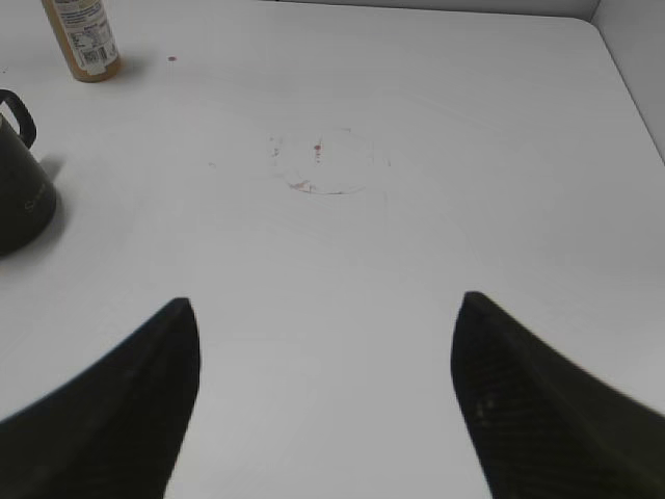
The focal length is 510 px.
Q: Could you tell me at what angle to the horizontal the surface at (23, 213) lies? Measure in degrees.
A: 88
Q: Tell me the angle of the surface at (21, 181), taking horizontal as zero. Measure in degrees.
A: 86
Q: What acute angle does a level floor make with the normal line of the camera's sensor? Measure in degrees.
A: 53
